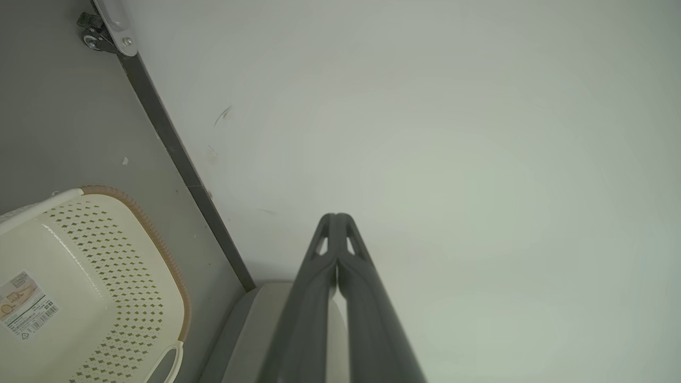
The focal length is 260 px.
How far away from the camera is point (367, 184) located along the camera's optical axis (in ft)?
1.931

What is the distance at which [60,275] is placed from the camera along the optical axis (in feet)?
1.151

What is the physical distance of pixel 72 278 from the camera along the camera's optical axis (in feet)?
1.202

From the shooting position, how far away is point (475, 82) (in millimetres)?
442

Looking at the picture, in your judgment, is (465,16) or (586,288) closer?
(465,16)

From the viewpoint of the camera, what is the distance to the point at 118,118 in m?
0.464

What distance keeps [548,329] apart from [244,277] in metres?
1.006

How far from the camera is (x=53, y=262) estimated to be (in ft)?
1.129

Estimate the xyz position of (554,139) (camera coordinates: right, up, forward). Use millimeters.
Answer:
(403, 87, 477)

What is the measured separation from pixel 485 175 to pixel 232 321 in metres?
0.676

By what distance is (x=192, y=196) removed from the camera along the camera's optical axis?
0.640m

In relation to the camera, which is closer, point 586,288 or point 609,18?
point 609,18

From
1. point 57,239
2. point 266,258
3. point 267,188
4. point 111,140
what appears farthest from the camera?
point 266,258

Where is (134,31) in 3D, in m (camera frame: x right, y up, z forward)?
(-0.355, 0.267, 0.428)

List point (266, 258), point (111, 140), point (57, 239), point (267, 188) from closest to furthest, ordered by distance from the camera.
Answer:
point (57, 239) → point (111, 140) → point (267, 188) → point (266, 258)

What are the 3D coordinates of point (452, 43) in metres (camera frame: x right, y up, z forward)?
(0.181, 0.229, 0.412)

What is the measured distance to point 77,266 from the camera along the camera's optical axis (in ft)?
1.226

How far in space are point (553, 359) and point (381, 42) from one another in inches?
47.01

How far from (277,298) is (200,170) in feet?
1.207

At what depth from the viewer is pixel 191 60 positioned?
0.455 m

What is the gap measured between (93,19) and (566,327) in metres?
1.401

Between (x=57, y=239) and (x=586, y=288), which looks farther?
(x=586, y=288)

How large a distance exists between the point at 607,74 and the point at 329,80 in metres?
0.461
